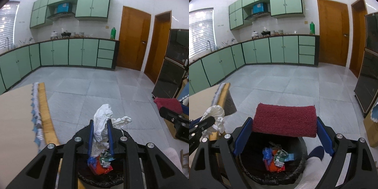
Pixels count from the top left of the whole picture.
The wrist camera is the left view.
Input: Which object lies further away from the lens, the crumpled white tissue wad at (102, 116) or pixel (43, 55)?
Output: Out of the crumpled white tissue wad at (102, 116) and pixel (43, 55), the one further from the camera is pixel (43, 55).
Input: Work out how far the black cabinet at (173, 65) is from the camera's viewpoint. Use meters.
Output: The black cabinet at (173, 65) has a depth from the camera of 0.765 m.
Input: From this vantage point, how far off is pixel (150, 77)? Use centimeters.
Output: The distance between the lens and pixel (150, 77) is 202.6 cm.
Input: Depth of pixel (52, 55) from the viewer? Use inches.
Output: The estimated depth of pixel (52, 55) from the camera is 79.4 in.
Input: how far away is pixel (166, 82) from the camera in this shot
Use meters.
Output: The camera is separated from pixel (166, 82) by 0.923 m.
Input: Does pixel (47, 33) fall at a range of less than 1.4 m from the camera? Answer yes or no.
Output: no
